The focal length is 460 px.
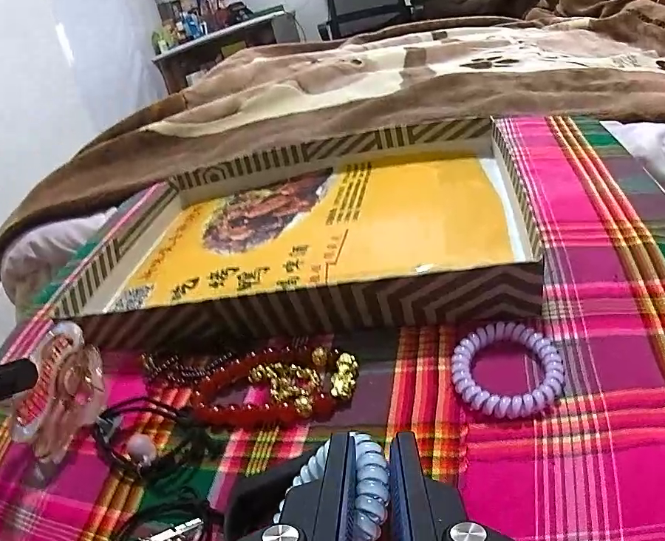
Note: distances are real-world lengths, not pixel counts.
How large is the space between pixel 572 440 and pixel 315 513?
0.13 metres

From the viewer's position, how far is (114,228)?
0.51m

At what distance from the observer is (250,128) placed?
0.82 metres

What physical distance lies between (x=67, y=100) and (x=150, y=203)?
169.9 cm

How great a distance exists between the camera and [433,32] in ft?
4.98

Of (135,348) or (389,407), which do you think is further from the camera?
(135,348)

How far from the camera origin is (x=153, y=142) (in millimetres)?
827

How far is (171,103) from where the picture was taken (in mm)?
1020

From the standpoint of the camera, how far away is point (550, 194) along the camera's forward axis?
309 millimetres

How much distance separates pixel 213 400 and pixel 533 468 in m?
0.16

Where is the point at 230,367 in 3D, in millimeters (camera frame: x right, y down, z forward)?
(-55, 50, 233)

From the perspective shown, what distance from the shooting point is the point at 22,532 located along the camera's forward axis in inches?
7.01

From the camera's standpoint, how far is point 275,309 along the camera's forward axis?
0.782ft

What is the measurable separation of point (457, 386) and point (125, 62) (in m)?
2.45

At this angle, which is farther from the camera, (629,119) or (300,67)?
(300,67)

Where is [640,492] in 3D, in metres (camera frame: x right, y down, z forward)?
(0.114, 0.079, 0.124)

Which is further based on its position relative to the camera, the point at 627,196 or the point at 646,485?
the point at 627,196

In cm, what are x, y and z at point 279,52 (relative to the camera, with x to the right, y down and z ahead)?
(-22.5, -89.4, 169.8)

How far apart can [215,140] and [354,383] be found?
0.70 m

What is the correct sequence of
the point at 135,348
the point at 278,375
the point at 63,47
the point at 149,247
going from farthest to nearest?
the point at 63,47 > the point at 149,247 > the point at 135,348 > the point at 278,375

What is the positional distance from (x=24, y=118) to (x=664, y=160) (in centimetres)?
193.2

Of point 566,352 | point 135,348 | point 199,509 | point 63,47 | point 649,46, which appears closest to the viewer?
point 199,509

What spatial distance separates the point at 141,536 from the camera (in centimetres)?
16.6
